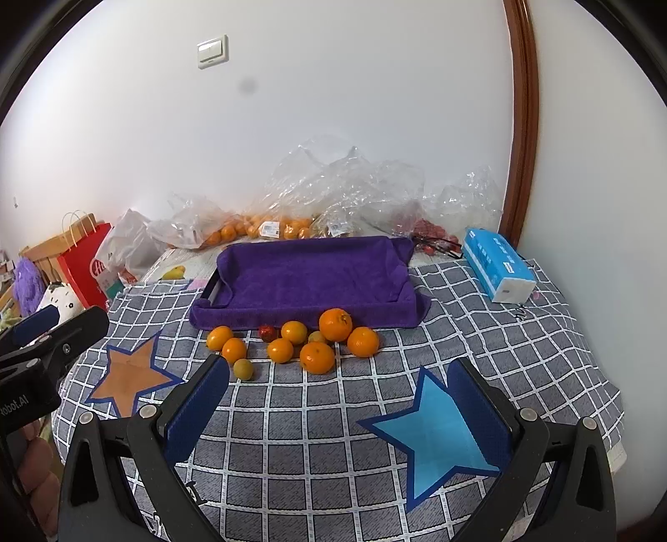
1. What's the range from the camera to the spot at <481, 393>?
3.0 in
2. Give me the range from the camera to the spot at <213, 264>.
20.4 in
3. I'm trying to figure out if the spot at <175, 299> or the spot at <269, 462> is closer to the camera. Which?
the spot at <269, 462>
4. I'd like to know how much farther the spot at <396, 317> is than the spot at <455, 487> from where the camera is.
6.8 in
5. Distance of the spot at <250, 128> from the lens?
20.3 in
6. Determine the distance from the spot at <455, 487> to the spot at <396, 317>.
9.3 in
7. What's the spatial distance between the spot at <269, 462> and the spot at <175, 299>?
14.0 in
